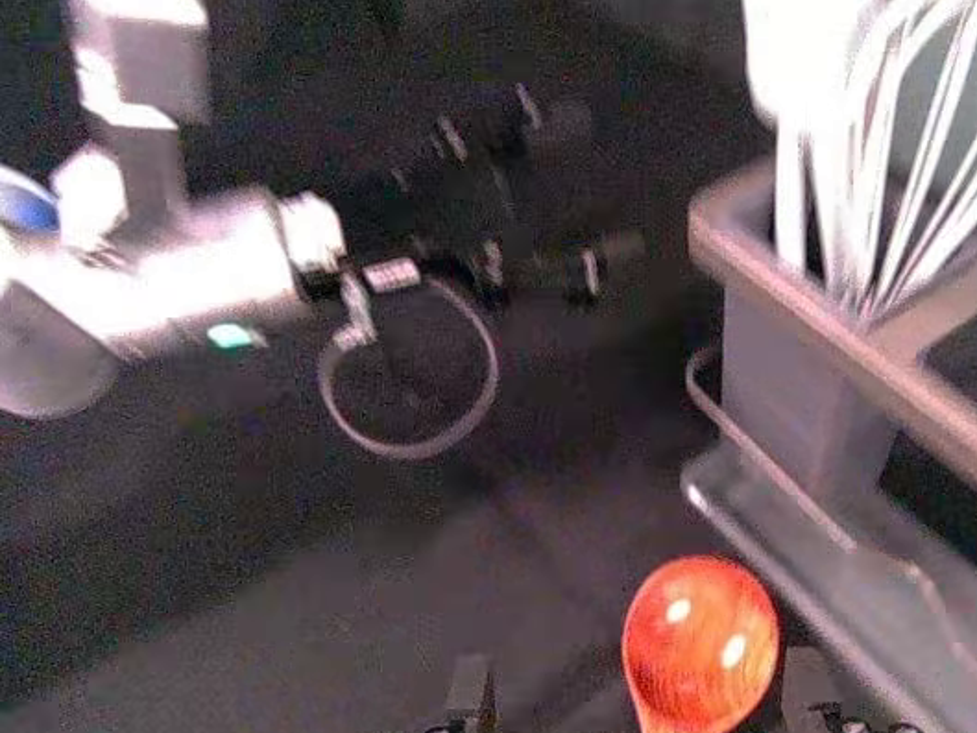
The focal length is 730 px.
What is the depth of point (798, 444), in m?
0.274
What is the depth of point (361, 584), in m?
0.345
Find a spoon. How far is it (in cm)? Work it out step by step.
Position in the image: (699, 628)
Endpoints: (631, 692), (769, 683)
Size in pixels = √((769 - 631)² + (692 - 683)²) = 138 px
True size ≈ 5.4 cm
Depth = focal length · true size / size in pixels = 730 · 5.4 / 138 = 28.6 cm
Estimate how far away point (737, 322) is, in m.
0.266
